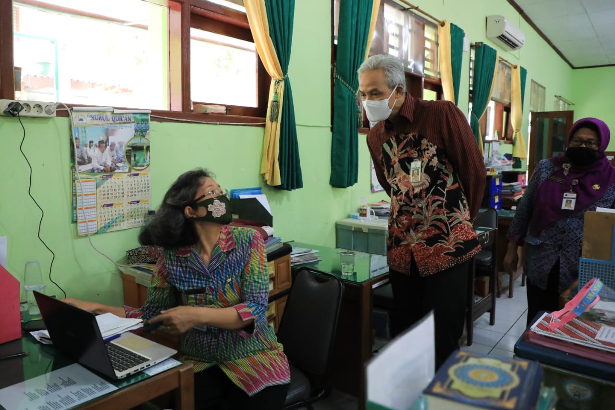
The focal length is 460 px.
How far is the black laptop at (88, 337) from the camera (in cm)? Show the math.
Opposite edges: (33, 294), (173, 355)
Real span: about 41.0 cm
Span in the image = sqrt((173 - 33)^2 + (355 - 294)^2) = 153 px
Depth = focal length * real span / span in the image = 460 * 41.0 / 153 = 123.3 cm
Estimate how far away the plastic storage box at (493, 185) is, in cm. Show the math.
Opposite edges: (493, 174), (493, 196)
Real span: about 21.8 cm
Span in the image = 196 - 174 = 22 px
Depth = focal length * real span / span in the image = 460 * 21.8 / 22 = 455.8 cm
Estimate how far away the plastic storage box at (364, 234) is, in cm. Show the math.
Opposite edges: (335, 236), (387, 236)
Real span: about 37.5 cm
Span in the image = 387 - 335 = 52 px
Depth = focal length * real span / span in the image = 460 * 37.5 / 52 = 331.7 cm
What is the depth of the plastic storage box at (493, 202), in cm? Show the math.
Opposite edges: (481, 203), (501, 203)
Real span: about 20.8 cm
Span in the image = 501 - 481 = 20 px
Depth = focal length * real span / span in the image = 460 * 20.8 / 20 = 478.4 cm
